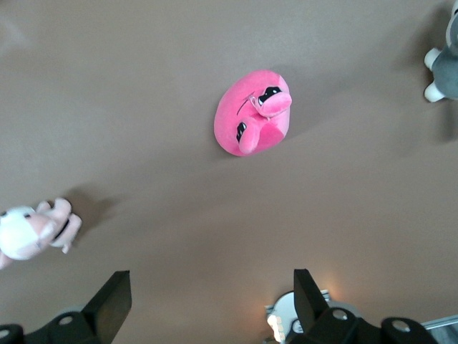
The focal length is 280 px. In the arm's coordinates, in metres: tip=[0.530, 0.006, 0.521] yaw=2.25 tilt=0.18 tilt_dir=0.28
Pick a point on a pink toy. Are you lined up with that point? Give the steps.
Pink toy: at (252, 117)
Where the gripper would land: (237, 147)
Offset right in the image ≈ 0.028 m
Offset up in the image ≈ 0.062 m
Image right, in the arm's axes = (cos(yaw), sin(yaw)) = (cos(2.25), sin(2.25)) = (-0.628, 0.778)
Image up, in the arm's axes = (-sin(yaw), cos(yaw)) = (-0.778, -0.628)
Move = offset right * image right + offset up * image up = 0.028 * (-0.628, 0.778) + 0.062 * (-0.778, -0.628) = (-0.066, -0.017) m
Goal = tip + move = (0.530, 0.006) + (-0.066, -0.017) = (0.464, -0.011) m
Distance to move = sqrt((-0.066)^2 + (-0.017)^2) = 0.068 m
Lined up (within 0.02 m)? 0.068 >= 0.02, so no
